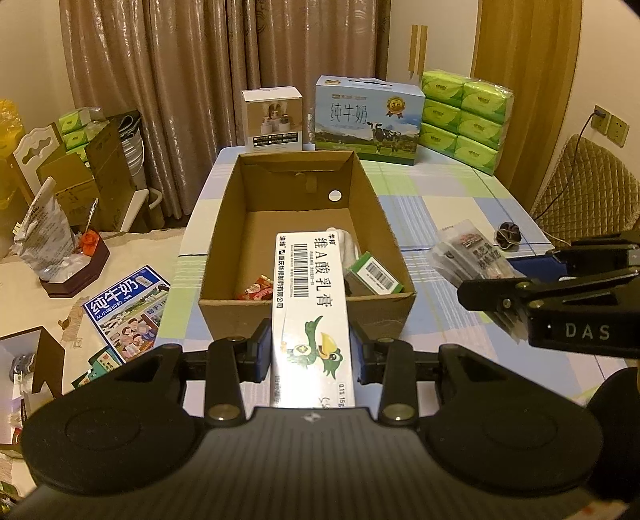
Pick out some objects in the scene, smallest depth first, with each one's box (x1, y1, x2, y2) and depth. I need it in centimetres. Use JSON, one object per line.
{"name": "green and white box", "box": [270, 232, 355, 408], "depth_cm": 13.0}
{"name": "green and white box", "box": [345, 251, 403, 296], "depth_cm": 30.8}
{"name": "red snack packet", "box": [238, 275, 273, 300], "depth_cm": 43.0}
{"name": "open cardboard box", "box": [199, 151, 416, 338], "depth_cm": 57.1}
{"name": "green tissue pack", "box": [462, 80, 513, 124], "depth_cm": 61.0}
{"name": "white and brown box", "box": [242, 86, 303, 152], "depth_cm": 63.9}
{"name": "green tissue pack", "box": [458, 110, 506, 150], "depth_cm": 67.9}
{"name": "green tissue pack", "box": [421, 70, 471, 108], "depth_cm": 68.6}
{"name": "blue milk carton box", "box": [315, 76, 425, 165], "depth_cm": 68.7}
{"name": "green tissue pack", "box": [454, 136, 500, 175], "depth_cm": 72.8}
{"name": "green tissue pack", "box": [422, 99, 461, 132], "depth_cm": 74.6}
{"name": "brown tray", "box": [40, 238, 110, 298], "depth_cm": 79.2}
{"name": "green tissue pack", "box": [418, 123, 457, 157], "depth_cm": 80.7}
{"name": "red snack packet", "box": [79, 230, 100, 257], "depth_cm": 84.4}
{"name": "open cardboard box", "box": [37, 121, 136, 231], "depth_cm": 100.4}
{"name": "brown curtain", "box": [60, 0, 384, 218], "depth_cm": 126.4}

